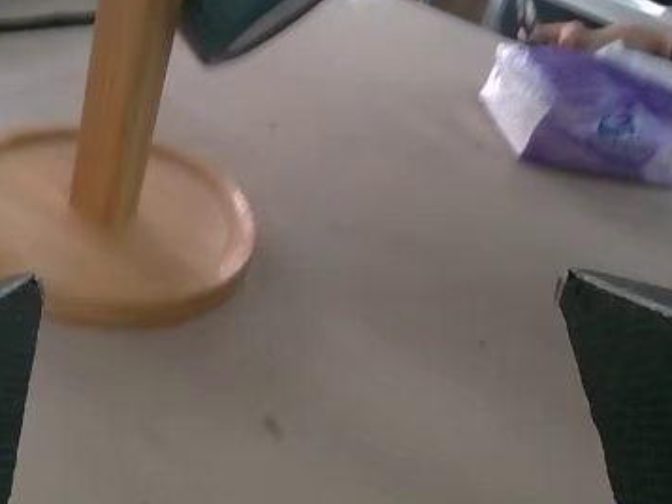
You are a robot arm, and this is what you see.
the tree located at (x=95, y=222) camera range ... 10.6 inches
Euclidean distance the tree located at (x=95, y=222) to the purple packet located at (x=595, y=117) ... 13.1 inches
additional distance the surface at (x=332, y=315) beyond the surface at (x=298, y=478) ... 2.9 inches
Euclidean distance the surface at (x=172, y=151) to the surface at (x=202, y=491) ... 7.0 inches
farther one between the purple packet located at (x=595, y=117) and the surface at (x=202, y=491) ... The purple packet located at (x=595, y=117)
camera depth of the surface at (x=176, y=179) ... 12.5 inches
